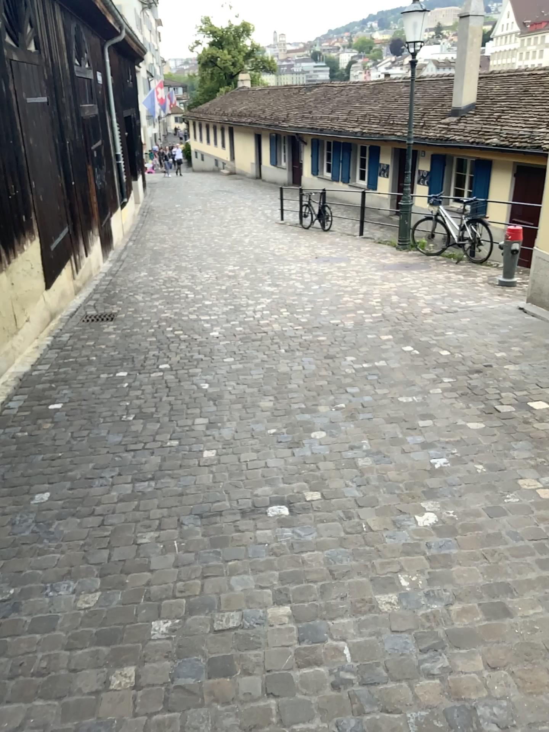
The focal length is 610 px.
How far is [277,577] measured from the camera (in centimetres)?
235

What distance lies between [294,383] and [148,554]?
214cm

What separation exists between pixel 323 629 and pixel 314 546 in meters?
0.48

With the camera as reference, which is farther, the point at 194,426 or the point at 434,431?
the point at 194,426

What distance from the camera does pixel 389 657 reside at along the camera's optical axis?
193cm

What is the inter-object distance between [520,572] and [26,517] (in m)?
2.19

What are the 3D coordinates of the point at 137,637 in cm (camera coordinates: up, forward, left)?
(-95, 209, 46)

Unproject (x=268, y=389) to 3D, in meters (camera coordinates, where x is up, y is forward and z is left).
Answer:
(-0.22, 4.40, 0.03)

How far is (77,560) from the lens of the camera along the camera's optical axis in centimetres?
254

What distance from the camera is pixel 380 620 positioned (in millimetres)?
2088

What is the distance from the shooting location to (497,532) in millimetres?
2529

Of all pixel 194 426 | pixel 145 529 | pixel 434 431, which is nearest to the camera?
pixel 145 529

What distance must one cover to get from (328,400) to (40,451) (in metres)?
1.85

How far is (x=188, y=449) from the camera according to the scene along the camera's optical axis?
354cm

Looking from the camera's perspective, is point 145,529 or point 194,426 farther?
point 194,426

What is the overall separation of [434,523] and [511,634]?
2.19 ft

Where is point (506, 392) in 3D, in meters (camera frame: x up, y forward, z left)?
(-0.22, 4.04, -1.53)

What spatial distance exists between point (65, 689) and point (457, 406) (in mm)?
2782

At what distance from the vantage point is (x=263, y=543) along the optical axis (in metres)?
2.58

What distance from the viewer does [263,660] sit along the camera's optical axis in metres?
1.96

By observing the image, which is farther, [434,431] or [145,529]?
[434,431]

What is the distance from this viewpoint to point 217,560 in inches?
97.6

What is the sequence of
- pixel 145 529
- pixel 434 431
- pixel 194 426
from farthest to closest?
pixel 194 426 → pixel 434 431 → pixel 145 529
